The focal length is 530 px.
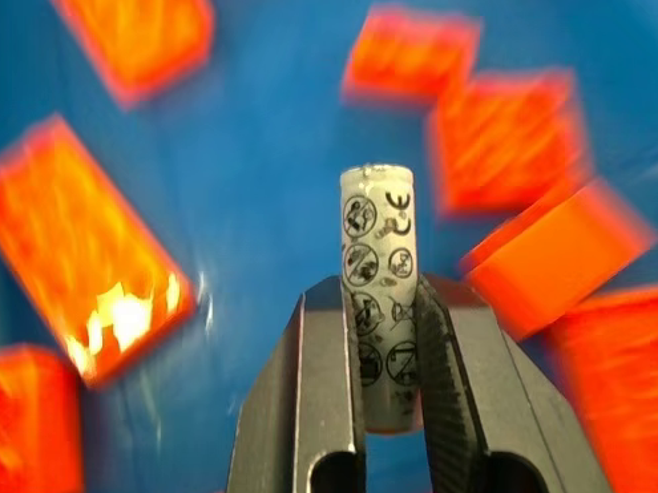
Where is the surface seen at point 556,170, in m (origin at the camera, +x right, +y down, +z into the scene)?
(0.062, -0.021, 0.146)

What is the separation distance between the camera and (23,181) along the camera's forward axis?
154 millimetres

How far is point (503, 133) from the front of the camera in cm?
14.8

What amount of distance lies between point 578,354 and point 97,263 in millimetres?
127

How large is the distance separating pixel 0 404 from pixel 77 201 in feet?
0.195

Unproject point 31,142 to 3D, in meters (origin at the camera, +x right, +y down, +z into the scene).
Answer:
(-0.099, -0.034, 0.168)

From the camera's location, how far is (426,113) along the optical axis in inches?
6.46

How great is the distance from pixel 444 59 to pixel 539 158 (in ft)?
0.130

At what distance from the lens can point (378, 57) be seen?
0.156 metres

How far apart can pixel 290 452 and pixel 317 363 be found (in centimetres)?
1.4

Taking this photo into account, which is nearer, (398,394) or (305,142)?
(398,394)

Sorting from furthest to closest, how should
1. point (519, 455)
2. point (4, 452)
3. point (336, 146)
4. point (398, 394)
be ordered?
point (336, 146) > point (4, 452) > point (398, 394) > point (519, 455)

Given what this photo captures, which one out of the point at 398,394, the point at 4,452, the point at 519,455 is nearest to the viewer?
the point at 519,455

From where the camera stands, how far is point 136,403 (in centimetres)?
14.1

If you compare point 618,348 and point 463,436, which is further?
point 618,348

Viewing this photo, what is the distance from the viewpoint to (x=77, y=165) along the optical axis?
156 mm

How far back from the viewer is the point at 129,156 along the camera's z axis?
0.166 m

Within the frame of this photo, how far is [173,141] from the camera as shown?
168 millimetres

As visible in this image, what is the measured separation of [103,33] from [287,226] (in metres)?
0.092

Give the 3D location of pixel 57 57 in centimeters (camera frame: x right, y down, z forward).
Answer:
(-9.5, -6.7, 17.9)

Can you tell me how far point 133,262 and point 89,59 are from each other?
8.2 cm

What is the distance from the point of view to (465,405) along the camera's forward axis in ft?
0.217

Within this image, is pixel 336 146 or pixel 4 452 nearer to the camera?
pixel 4 452
